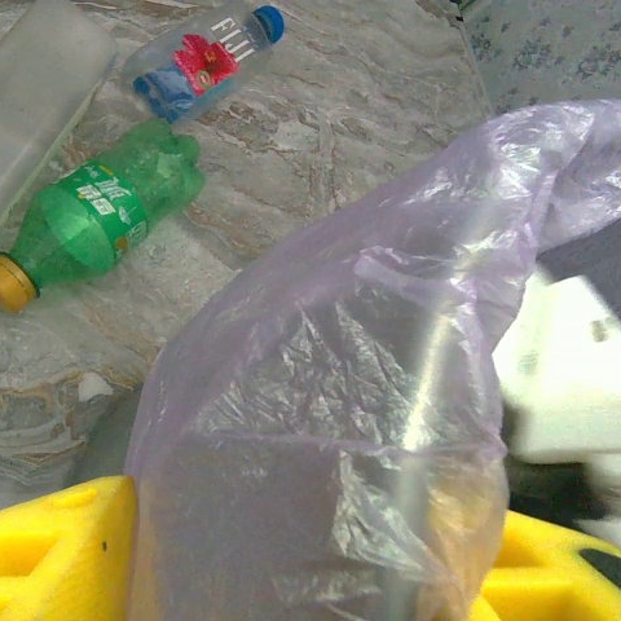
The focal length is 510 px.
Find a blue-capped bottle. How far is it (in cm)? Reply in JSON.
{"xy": [199, 61], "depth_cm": 35.8}
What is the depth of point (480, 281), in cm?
6.6
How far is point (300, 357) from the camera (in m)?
0.068
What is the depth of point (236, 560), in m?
0.062
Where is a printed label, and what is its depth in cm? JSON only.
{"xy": [114, 203], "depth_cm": 29.2}
